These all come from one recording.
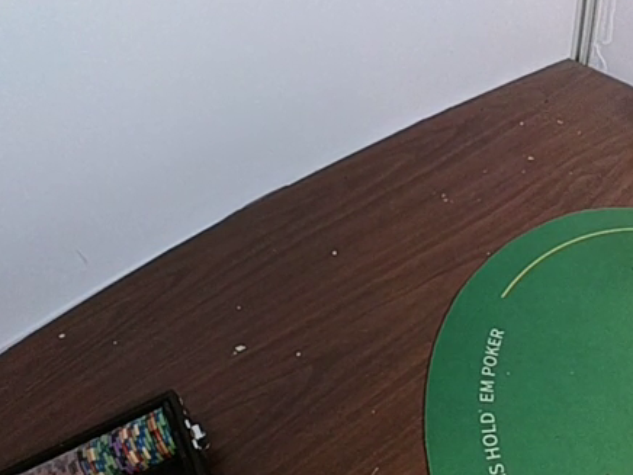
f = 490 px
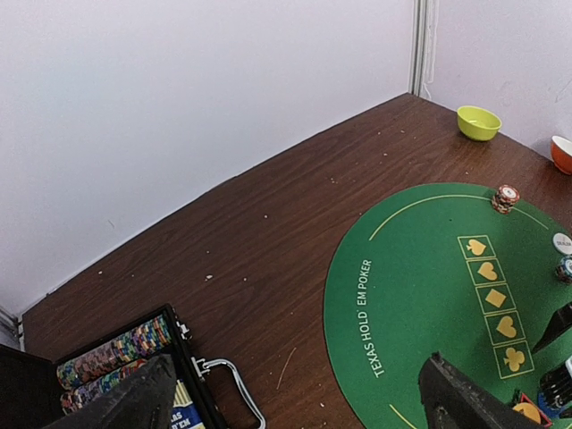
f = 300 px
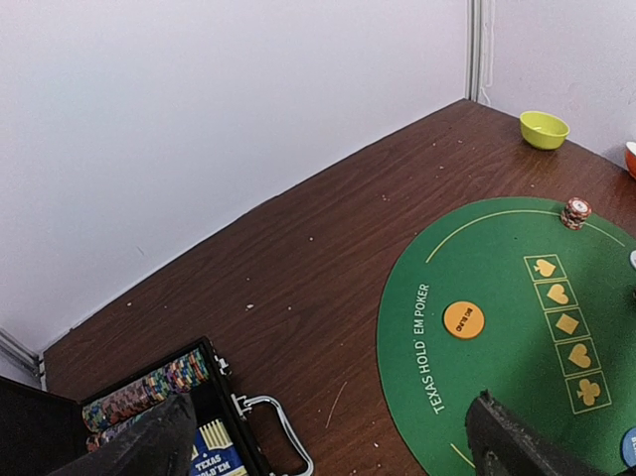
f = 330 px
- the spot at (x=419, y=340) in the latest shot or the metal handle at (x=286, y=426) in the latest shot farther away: The spot at (x=419, y=340) in the latest shot.
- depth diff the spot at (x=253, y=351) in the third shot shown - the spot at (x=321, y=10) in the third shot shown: -7.3 centimeters.
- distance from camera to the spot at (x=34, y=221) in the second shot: 36.5 centimeters.
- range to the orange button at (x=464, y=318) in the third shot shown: 36.3 centimeters.
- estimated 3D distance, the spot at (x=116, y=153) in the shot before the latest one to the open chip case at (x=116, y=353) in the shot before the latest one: 30.2 centimeters.
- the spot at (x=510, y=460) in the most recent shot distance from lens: 6.3 centimeters.
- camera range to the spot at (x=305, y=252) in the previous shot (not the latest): 43.5 centimeters.
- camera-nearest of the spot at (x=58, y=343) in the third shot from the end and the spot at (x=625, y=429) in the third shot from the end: The spot at (x=625, y=429) in the third shot from the end.
